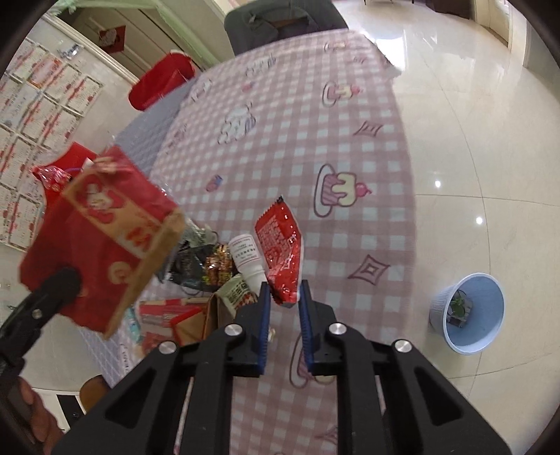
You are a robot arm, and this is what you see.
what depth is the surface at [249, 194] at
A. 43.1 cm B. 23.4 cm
B.
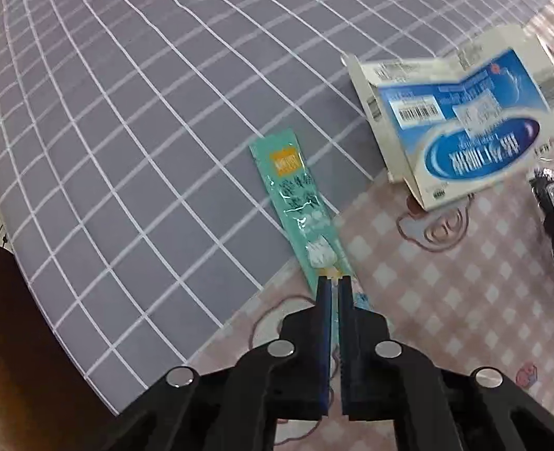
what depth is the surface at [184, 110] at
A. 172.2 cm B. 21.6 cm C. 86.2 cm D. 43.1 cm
B.
